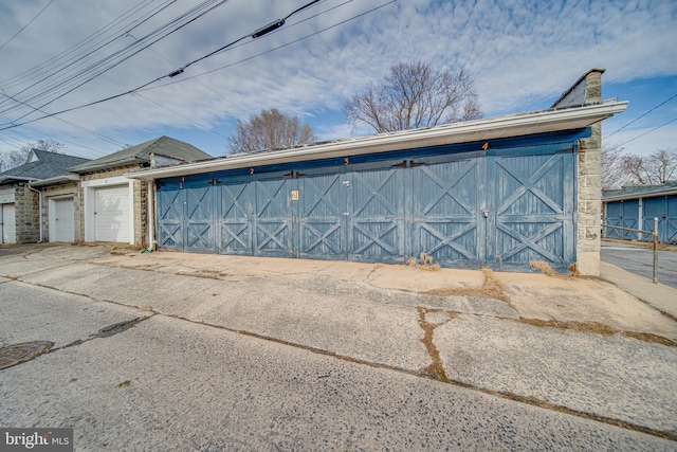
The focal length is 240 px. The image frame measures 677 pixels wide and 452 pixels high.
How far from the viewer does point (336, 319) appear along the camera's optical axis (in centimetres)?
320

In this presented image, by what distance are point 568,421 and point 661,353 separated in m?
1.74

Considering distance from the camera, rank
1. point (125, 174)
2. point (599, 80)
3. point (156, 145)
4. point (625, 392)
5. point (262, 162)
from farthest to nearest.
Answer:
point (156, 145) > point (125, 174) > point (262, 162) > point (599, 80) > point (625, 392)

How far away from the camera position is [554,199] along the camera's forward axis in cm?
470

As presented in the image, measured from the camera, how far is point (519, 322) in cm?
296

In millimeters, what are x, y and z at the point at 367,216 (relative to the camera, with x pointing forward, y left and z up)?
(5984, -724, 237)

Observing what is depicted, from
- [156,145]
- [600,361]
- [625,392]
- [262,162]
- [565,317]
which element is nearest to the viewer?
[625,392]

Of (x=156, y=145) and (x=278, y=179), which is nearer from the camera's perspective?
(x=278, y=179)

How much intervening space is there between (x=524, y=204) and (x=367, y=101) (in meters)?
16.9

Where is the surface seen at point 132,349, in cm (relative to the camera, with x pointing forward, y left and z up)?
(256, 219, -132)

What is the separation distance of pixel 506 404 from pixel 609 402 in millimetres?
772

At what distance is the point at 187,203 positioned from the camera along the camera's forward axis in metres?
8.36

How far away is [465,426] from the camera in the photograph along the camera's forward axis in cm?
158

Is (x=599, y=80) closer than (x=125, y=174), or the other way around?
(x=599, y=80)

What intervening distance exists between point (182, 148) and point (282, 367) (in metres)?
13.9

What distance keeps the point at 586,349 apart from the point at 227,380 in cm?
344

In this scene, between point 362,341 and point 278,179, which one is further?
point 278,179

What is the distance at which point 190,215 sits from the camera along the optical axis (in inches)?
328

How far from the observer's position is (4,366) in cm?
230

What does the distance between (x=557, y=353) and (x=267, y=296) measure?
147 inches

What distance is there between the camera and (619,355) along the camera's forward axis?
7.59ft

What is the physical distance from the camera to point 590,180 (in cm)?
450

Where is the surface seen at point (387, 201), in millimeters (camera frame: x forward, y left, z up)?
(5801, -1186, 587)
